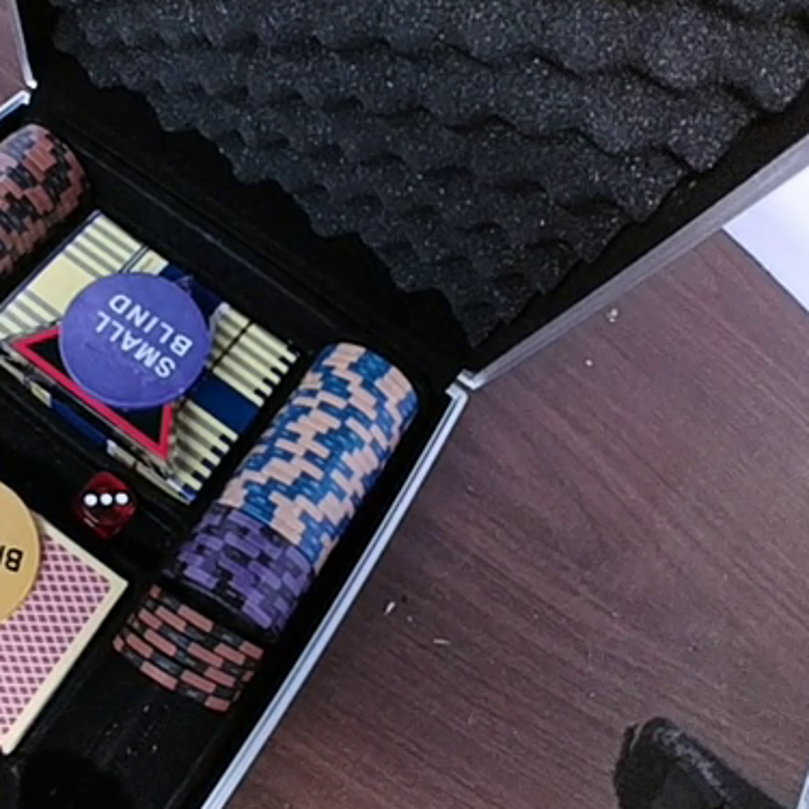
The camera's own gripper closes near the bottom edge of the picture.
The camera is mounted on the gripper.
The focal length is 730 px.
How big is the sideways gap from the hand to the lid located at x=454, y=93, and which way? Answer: 0.032 m right
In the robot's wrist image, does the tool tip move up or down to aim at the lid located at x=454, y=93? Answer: up
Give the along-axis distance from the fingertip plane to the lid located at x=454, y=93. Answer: 0.114 m
